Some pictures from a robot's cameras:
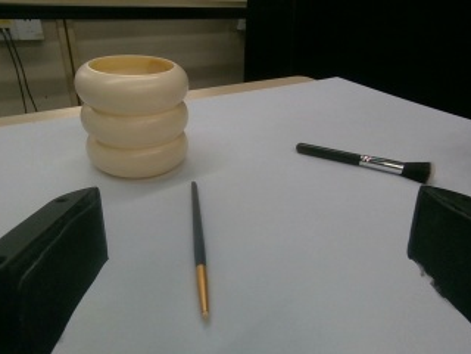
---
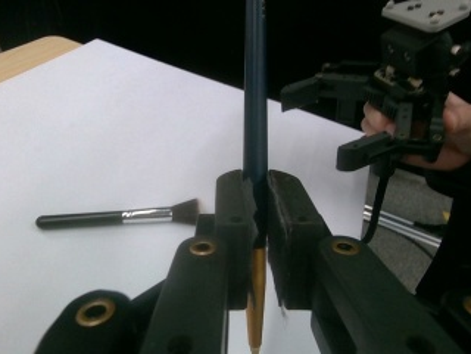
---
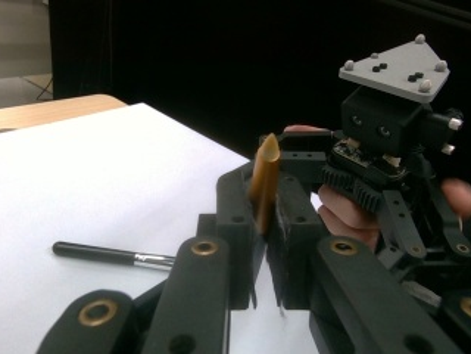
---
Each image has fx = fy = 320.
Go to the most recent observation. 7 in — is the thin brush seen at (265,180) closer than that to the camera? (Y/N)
Y
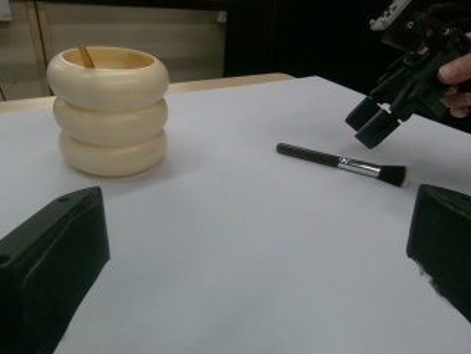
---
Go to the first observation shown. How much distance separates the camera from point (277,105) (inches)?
20.7 in.
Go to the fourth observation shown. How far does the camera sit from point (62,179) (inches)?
Estimated at 11.1 in.
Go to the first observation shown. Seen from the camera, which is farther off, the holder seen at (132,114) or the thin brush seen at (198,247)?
Looks like the holder.
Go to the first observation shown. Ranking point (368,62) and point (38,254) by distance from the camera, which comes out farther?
The more distant is point (368,62).
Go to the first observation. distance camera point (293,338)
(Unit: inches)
7.3 in.
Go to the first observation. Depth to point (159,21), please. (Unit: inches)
60.4 in, roughly.
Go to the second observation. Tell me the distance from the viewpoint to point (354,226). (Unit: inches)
Around 13.9 in.
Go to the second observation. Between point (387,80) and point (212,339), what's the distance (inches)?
That's roughly 11.4 in.
